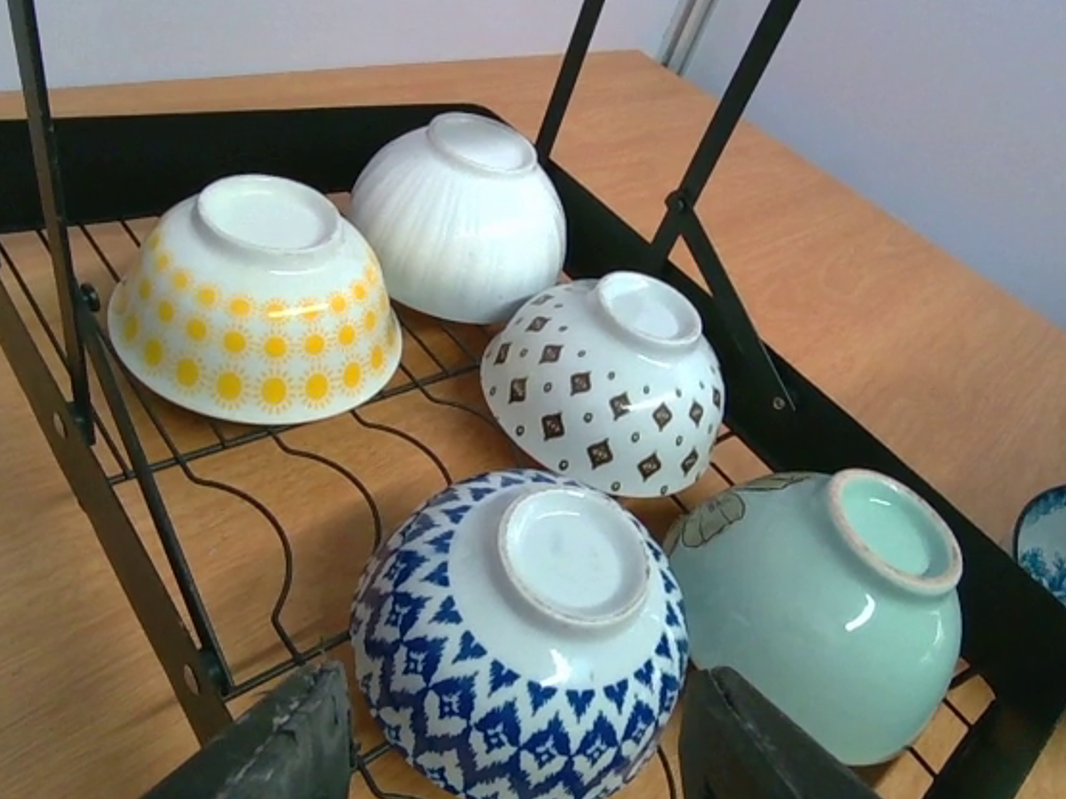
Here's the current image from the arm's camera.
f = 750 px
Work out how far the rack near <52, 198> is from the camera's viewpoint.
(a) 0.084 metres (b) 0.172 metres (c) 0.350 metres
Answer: (b)
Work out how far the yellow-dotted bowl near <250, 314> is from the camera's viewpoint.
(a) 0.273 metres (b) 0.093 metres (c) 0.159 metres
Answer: (a)
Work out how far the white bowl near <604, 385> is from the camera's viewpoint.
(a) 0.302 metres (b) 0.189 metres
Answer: (a)
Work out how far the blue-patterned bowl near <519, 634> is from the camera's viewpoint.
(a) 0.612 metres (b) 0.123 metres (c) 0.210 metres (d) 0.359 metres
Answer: (c)
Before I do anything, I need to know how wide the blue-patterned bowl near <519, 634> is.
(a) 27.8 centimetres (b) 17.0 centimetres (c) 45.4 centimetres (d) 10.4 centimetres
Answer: (d)
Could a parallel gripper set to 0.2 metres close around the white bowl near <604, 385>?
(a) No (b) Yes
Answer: (b)
